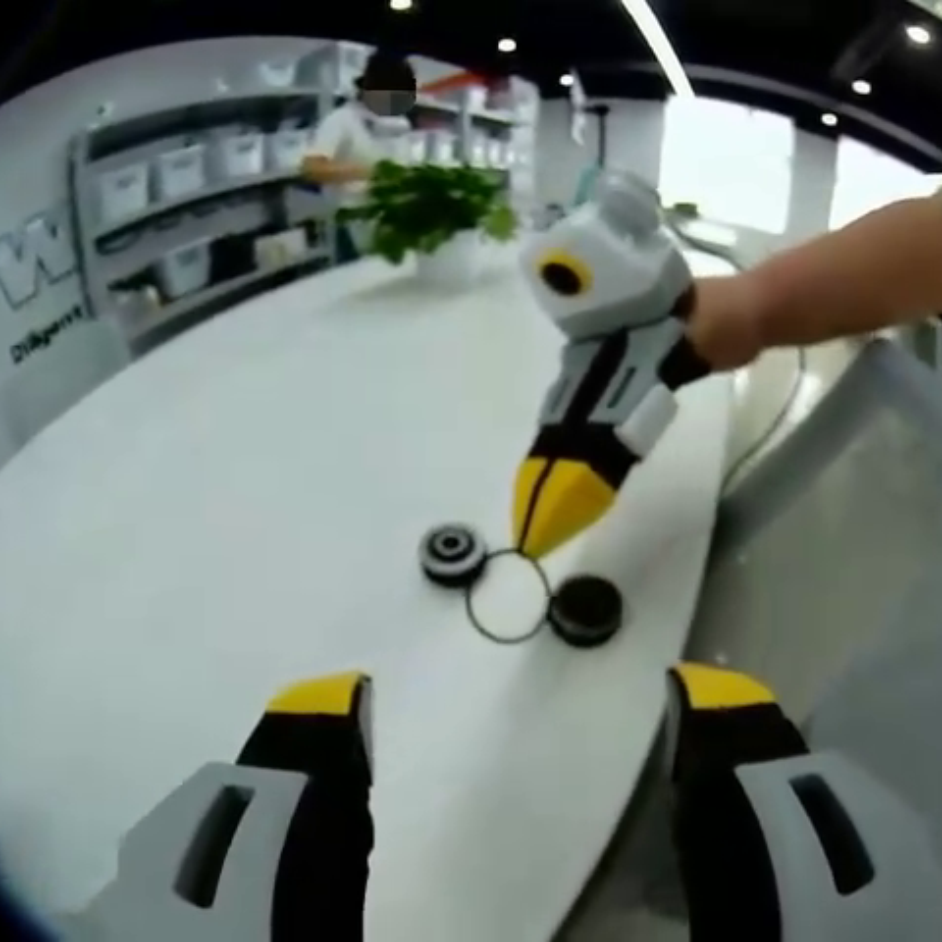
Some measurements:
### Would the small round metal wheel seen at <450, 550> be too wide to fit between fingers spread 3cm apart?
Yes.

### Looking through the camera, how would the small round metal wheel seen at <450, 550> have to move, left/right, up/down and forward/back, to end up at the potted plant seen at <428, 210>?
Left: 12.3cm, up: 57.6cm and forward: 42.2cm.

